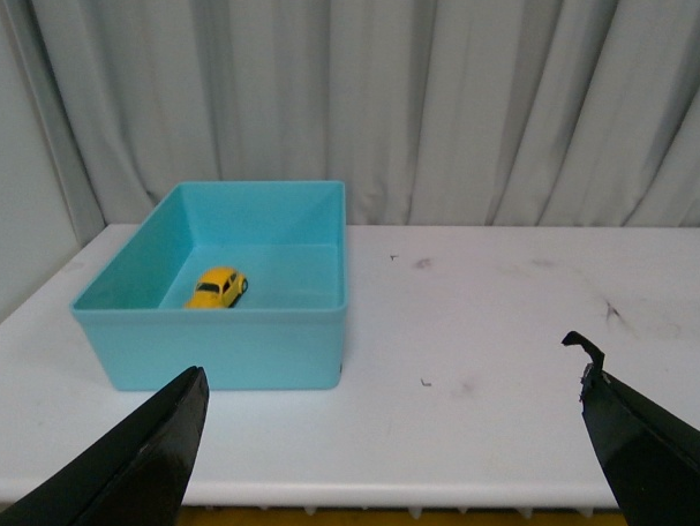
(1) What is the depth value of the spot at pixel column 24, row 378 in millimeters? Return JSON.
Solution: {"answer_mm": 447}
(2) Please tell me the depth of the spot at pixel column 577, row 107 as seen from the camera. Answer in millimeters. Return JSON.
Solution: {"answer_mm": 628}
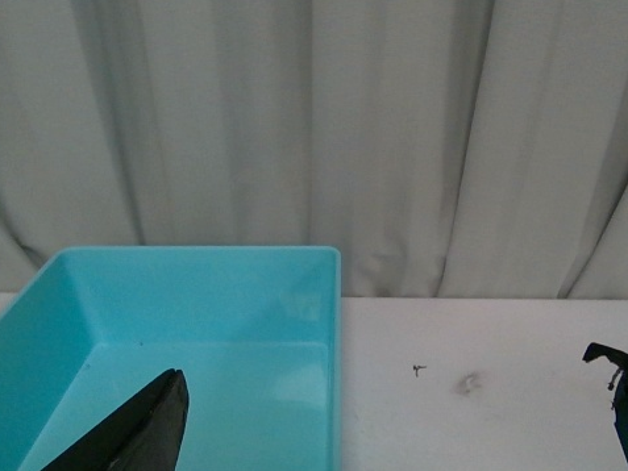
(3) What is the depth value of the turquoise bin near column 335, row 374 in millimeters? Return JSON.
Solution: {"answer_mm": 328}
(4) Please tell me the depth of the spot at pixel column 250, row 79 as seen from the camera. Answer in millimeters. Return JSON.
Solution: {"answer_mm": 437}
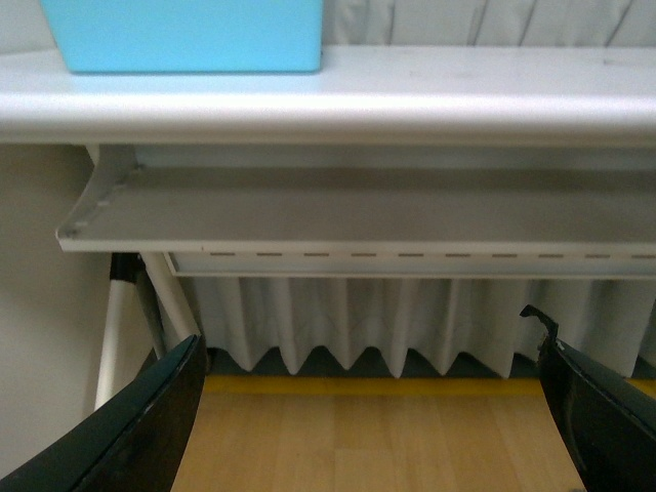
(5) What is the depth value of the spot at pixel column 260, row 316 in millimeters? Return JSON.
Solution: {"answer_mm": 879}
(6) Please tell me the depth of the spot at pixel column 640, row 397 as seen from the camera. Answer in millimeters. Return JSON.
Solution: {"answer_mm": 75}
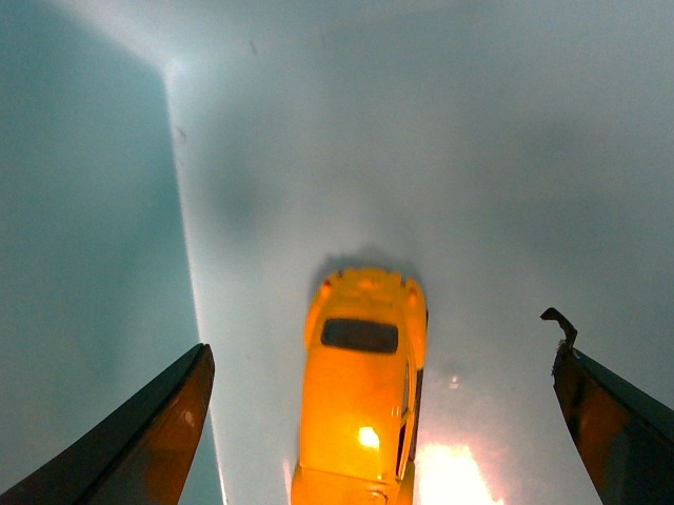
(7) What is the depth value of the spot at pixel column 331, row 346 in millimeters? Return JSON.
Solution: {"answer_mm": 142}
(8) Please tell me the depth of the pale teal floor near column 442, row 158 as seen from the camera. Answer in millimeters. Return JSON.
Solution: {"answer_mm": 166}
